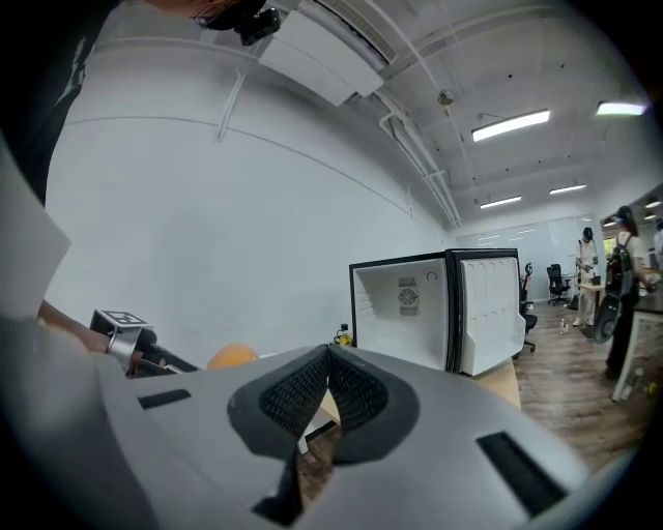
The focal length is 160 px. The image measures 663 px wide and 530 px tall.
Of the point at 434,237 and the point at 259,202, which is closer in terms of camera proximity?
the point at 259,202

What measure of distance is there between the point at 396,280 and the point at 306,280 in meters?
0.491

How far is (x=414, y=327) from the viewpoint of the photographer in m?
0.664

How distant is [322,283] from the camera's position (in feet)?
3.180

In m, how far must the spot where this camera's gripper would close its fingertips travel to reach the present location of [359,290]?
0.590

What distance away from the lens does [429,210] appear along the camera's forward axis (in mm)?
2847

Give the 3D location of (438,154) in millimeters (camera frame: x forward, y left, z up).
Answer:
(2243, -2019, 2099)

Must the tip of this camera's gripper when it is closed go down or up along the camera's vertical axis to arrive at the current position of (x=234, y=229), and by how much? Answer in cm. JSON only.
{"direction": "up", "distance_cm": 22.4}

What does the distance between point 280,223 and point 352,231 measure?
1.933ft

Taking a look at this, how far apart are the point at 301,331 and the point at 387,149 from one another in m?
2.521

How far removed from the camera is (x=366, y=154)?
4.860 feet

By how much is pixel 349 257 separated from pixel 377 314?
1.626 feet

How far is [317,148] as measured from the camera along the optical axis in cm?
103.4

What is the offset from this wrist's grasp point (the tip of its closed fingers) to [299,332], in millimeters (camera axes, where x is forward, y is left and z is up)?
(725, 173, -327)

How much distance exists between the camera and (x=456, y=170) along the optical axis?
2.466 meters

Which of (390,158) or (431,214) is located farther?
(431,214)

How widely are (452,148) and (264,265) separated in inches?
137.19

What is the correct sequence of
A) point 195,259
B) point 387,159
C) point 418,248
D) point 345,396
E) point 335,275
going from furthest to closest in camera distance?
1. point 418,248
2. point 387,159
3. point 335,275
4. point 195,259
5. point 345,396

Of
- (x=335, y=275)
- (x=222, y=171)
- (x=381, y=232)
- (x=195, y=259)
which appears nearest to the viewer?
(x=195, y=259)

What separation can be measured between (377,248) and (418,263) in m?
0.926

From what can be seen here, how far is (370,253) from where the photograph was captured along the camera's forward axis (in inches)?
52.16

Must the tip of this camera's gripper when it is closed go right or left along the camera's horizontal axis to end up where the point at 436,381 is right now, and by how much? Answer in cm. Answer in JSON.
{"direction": "right", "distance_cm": 5.7}

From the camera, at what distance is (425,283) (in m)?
0.642

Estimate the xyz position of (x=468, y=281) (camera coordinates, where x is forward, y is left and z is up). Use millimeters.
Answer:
(379, -410, -46)

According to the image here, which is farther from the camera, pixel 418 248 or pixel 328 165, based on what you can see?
pixel 418 248

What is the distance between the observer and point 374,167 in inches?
61.45

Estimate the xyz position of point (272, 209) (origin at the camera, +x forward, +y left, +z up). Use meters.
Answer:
(0.793, 0.320, 0.305)
